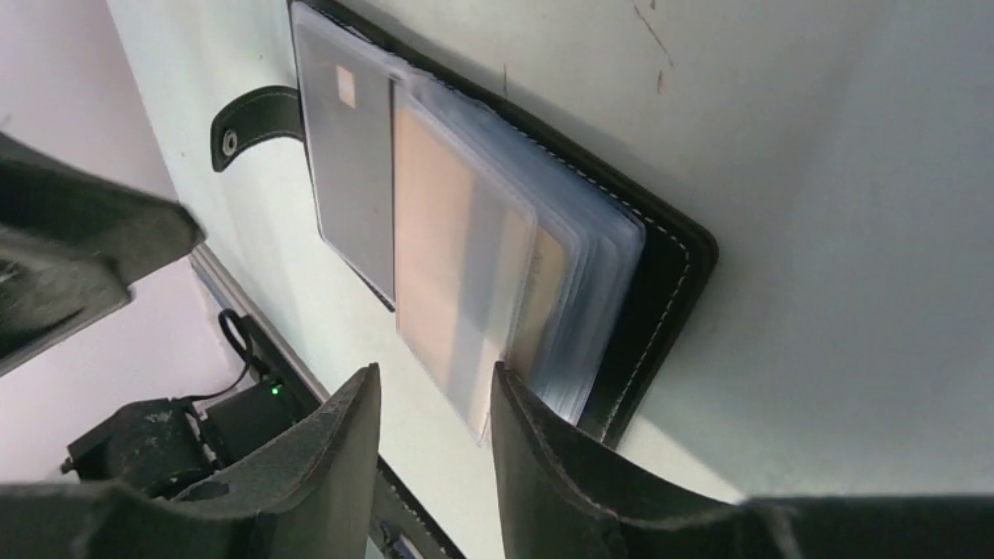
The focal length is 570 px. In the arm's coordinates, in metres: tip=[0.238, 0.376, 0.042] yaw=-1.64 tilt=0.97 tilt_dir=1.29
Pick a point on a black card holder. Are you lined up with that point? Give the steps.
Black card holder: pixel (679, 259)
Where the gripper would land if lowered straight down: (481, 356)
Gap right in the picture ≈ 0.041 m
Gap up in the picture ≈ 0.052 m
Picture right, in the arm's axes = (cos(yaw), sin(yaw)) = (cos(-1.64), sin(-1.64)) = (-0.069, -0.998)
Picture up, in the arm's axes = (-sin(yaw), cos(yaw)) = (0.998, -0.069)
Move = gap right * picture right + gap up * picture up = 0.041 * (-0.069, -0.998) + 0.052 * (0.998, -0.069) = (0.049, -0.045) m
Target = tip + move = (0.238, 0.376) + (0.049, -0.045) = (0.287, 0.331) m
Length of the move = sqrt(0.049^2 + (-0.045)^2) = 0.067 m
Lined up (within 0.02 m)? 0.067 >= 0.02, so no
